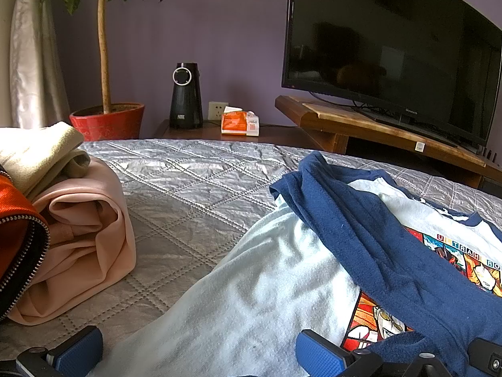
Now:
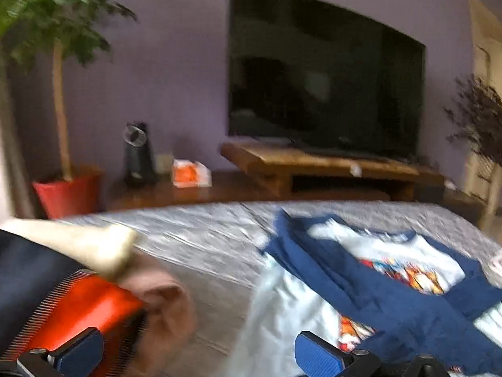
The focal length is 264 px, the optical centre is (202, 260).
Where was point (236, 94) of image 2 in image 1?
[294, 43]
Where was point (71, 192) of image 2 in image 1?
[105, 124]
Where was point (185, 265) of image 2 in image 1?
[173, 195]
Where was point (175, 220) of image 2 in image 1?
[186, 149]
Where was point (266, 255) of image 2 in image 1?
[278, 196]
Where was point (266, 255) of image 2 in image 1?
[279, 196]
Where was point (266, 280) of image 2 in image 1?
[265, 225]
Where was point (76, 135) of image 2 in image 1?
[124, 74]
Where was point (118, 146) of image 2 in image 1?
[167, 88]
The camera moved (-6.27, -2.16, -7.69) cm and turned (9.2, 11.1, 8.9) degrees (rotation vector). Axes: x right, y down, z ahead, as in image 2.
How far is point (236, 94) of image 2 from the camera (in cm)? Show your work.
Same point in image 1: (294, 43)
Lens distortion: too large to triangulate
Depth by eye ~ 85.9 cm
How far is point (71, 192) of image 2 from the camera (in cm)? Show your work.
Same point in image 1: (105, 124)
Lens distortion: too large to triangulate
Depth by eye ~ 74.7 cm
